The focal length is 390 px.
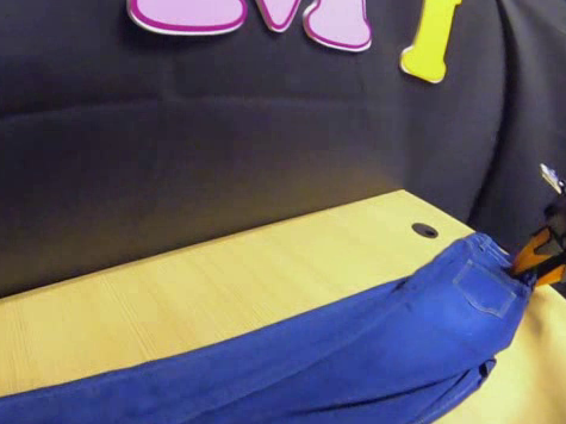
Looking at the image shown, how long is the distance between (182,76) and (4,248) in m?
0.245

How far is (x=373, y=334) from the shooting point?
0.402 meters

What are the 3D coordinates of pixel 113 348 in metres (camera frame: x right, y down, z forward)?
(-0.155, 0.148, 0.312)

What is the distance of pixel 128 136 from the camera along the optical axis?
0.306 m

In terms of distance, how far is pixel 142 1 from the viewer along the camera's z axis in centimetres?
23.9

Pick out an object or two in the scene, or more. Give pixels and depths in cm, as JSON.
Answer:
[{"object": "jeans", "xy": [192, 417], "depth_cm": 26.3}, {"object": "wooden counter", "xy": [119, 323], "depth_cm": 34.2}]

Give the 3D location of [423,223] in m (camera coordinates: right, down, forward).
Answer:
(0.278, 0.011, 0.710)

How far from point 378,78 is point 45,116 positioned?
0.444m

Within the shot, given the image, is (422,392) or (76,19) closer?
(76,19)

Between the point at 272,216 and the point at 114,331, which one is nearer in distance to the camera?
the point at 114,331

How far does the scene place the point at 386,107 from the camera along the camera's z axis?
1.867ft

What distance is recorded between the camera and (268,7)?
0.321 metres

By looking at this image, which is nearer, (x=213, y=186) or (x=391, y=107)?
(x=213, y=186)

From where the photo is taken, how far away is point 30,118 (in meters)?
0.231

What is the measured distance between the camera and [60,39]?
0.214m

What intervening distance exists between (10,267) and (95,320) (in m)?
0.111

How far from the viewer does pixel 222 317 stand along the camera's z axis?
385 mm

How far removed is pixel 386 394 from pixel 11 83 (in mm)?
435
